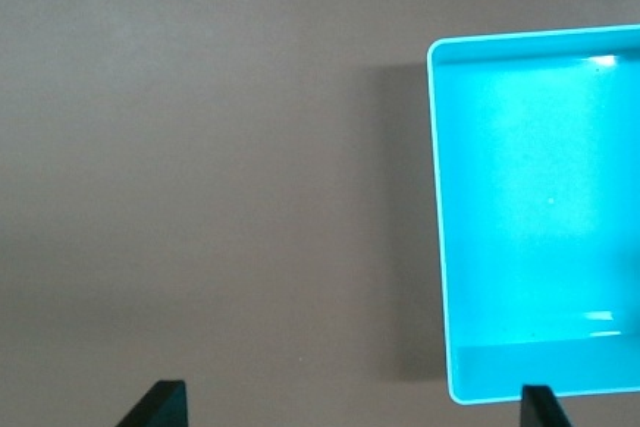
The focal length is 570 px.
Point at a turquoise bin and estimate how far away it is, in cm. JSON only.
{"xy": [577, 135], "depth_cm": 57.6}
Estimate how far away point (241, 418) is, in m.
0.618
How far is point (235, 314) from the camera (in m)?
0.603
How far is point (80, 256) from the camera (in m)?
0.594
